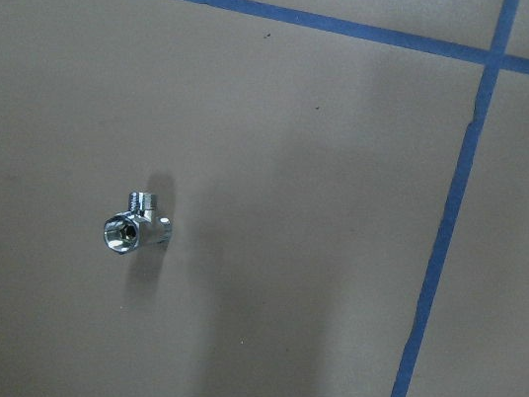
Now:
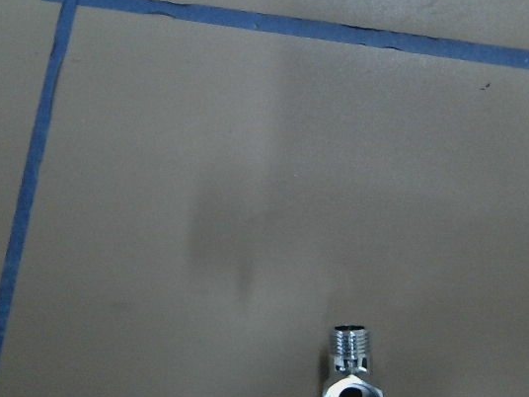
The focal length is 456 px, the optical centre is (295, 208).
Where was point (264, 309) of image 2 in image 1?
[105, 185]
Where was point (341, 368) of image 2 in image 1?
[131, 216]
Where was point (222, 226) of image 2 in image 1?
[82, 126]
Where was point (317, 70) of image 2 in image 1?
[153, 17]
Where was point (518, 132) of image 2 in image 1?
[286, 70]
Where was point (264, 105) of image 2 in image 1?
[116, 41]
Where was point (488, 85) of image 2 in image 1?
[268, 35]
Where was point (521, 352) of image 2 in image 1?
[273, 225]
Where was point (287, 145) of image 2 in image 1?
[129, 71]
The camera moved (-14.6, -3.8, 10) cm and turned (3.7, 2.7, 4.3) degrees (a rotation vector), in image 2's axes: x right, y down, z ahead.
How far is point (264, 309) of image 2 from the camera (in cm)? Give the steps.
Same point in image 1: (105, 185)
Lens distortion: small
With the camera's turn undone = (105, 185) rotated by (-3.7, -2.7, -4.3) degrees = (79, 230)
Shift in x = 79 - 264 = -185 px
Pixels from centre = 79 - 295 = -216 px
Depth = (focal length · move right - pixels from centre · move ahead) / shift = (456 · (-14.6) - (-216) · 10) / (-185) = (-6657.6 - (-2160)) / (-185) = -4497.6 / (-185) = 24.3 cm
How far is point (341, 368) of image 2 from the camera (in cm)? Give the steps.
Same point in image 1: (131, 216)
Lens distortion: small
With the camera's turn undone = (131, 216) rotated by (-3.7, -2.7, -4.3) degrees = (108, 259)
Shift in x = 108 - 341 = -233 px
Pixels from centre = 108 - 295 = -187 px
Depth = (focal length · move right - pixels from centre · move ahead) / shift = (456 · (-14.6) - (-187) · 10) / (-233) = (-6657.6 - (-1870)) / (-233) = -4787.6 / (-233) = 20.5 cm
